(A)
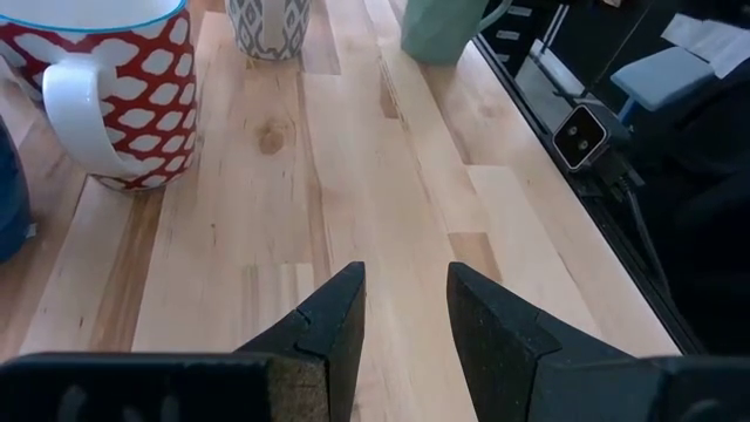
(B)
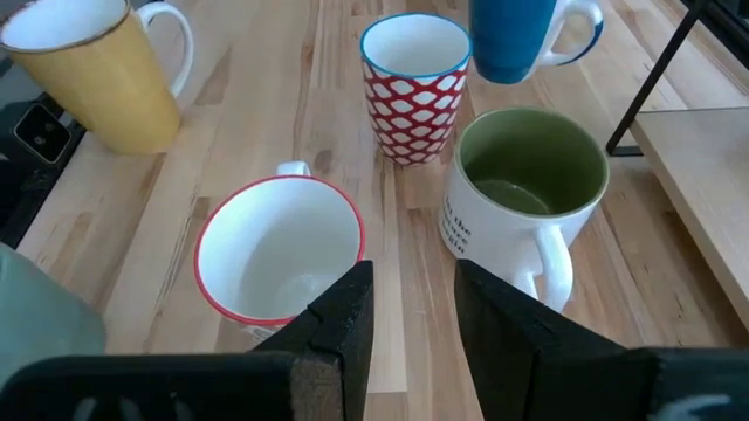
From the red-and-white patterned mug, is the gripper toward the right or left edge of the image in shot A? Right
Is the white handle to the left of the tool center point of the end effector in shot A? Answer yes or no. Yes
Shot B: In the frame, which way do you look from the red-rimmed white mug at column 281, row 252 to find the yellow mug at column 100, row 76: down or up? Up
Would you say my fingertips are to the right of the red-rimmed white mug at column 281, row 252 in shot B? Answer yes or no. Yes
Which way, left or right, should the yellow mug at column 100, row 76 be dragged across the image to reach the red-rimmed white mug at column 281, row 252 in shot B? Right
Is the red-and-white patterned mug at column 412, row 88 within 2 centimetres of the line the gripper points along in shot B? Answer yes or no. No
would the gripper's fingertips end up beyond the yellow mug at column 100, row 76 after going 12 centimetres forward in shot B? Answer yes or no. No
